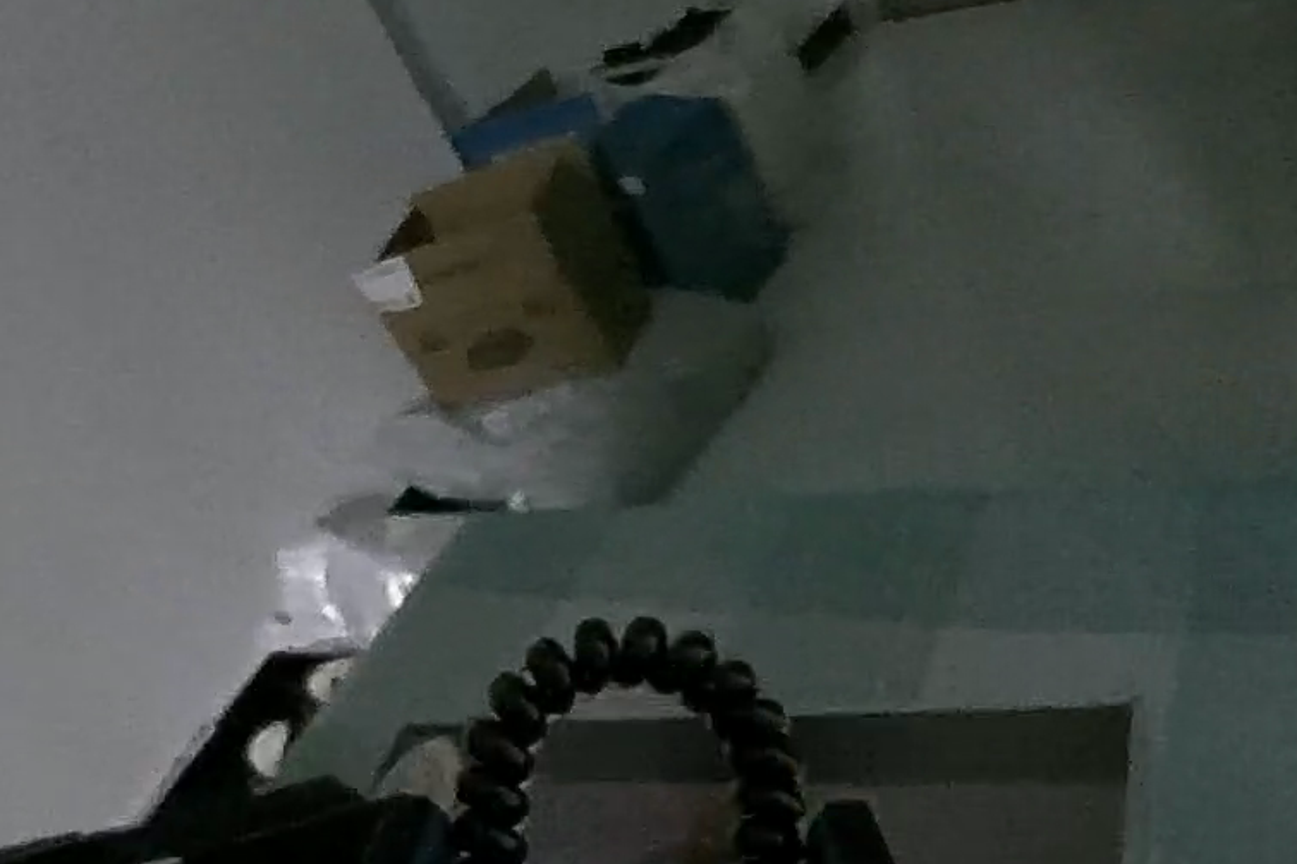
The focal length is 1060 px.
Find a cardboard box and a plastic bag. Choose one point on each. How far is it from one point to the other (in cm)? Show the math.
Cardboard box: pixel (504, 285), depth ≈ 111.1 cm
Plastic bag: pixel (600, 440), depth ≈ 111.4 cm
Gap across the image ≈ 19.8 cm
Depth gap = 111.4 - 111.1 = 0.3 cm
Distance = sqrt(gap across the image^2 + depth gap^2) = sqrt(19.8^2 + 0.3^2) = 19.8 cm
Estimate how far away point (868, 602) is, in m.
0.31
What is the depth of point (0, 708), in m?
0.90
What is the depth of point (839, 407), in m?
1.15
